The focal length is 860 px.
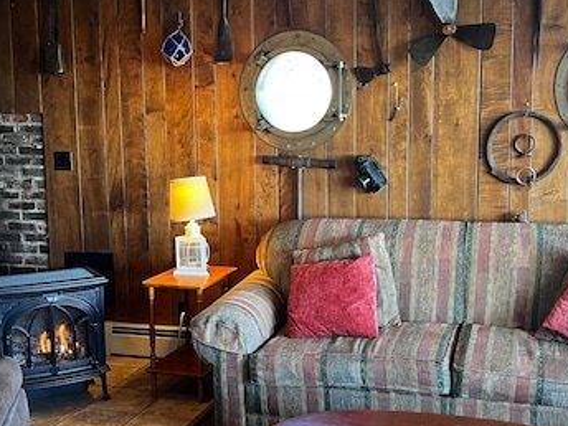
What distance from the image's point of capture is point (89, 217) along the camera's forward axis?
4.74 metres

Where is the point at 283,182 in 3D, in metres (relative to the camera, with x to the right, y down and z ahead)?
(0.00, -0.16, 4.37)

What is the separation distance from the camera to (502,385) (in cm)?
320

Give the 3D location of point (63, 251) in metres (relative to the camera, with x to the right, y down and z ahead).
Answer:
(-1.24, 0.22, 4.82)

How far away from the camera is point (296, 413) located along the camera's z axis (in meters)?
3.44

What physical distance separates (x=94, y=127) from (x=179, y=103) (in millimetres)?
521

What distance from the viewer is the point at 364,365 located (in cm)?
335

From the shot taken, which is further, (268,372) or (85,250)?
(85,250)

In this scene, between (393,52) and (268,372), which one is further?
(393,52)

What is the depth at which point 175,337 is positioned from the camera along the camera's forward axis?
4657 mm

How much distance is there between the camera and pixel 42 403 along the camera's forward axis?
4.01 m

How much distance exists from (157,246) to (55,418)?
3.77ft

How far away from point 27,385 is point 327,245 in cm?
152

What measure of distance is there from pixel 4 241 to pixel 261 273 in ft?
5.60

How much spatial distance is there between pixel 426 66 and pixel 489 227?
821 millimetres

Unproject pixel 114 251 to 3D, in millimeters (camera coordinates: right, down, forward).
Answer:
(-933, 215, 4721)

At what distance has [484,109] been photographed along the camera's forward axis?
13.3 ft

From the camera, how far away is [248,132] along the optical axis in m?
4.40

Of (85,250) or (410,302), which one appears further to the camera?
(85,250)

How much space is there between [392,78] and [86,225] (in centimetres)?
187

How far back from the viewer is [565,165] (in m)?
3.95
